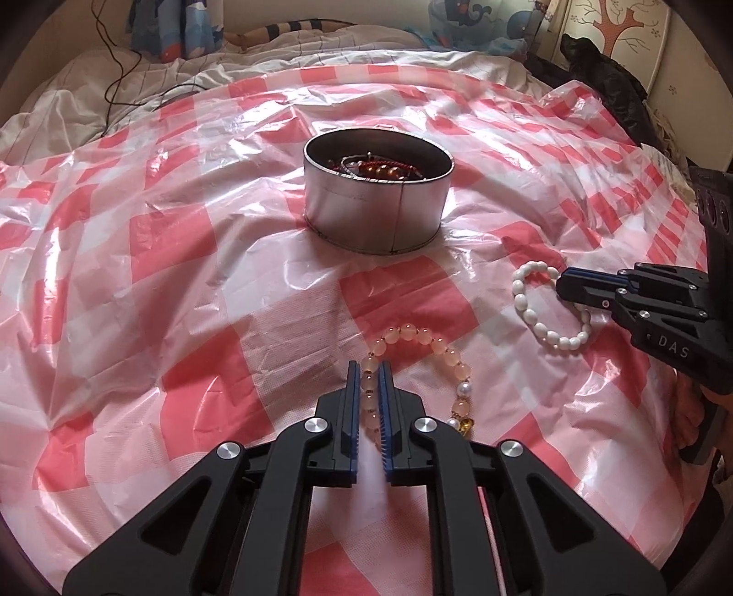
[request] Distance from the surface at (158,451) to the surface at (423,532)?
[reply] 11.8 centimetres.
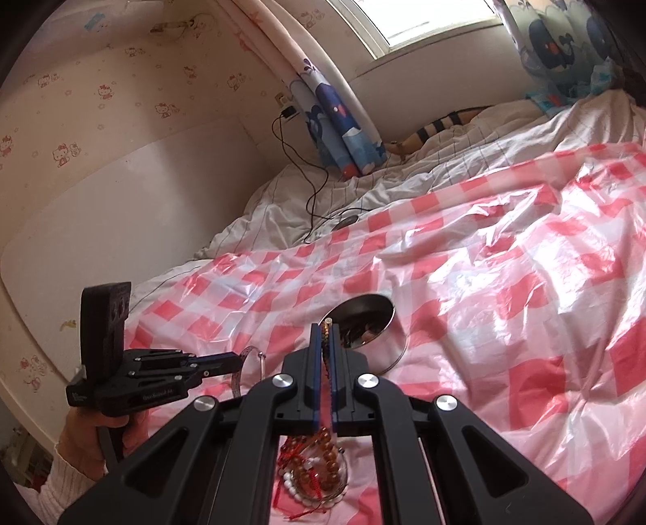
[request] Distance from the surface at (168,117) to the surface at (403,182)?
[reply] 105.0 centimetres.
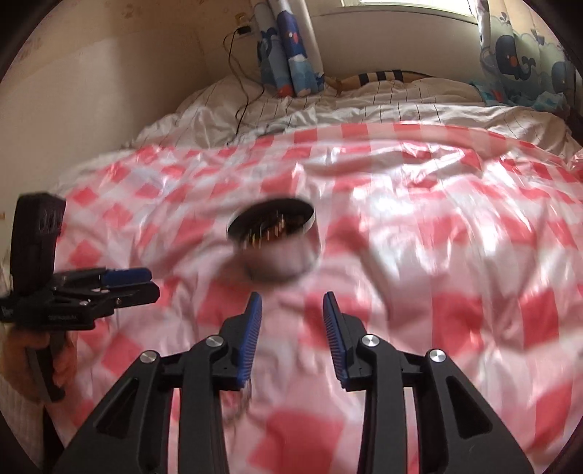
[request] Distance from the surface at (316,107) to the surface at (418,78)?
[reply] 50.4 centimetres.
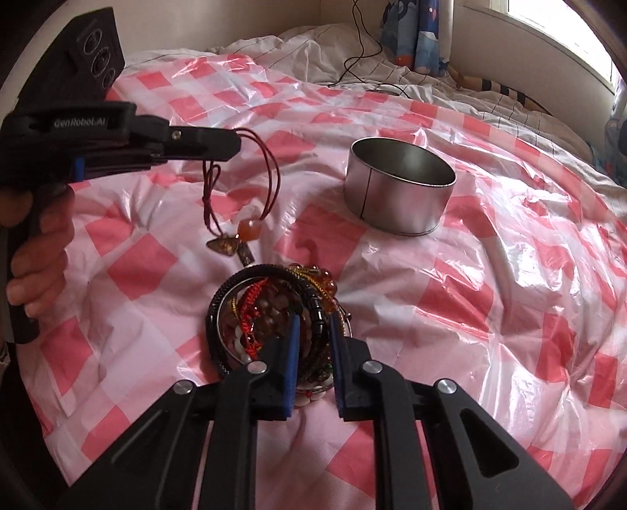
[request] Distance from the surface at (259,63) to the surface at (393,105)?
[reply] 37.9 centimetres.
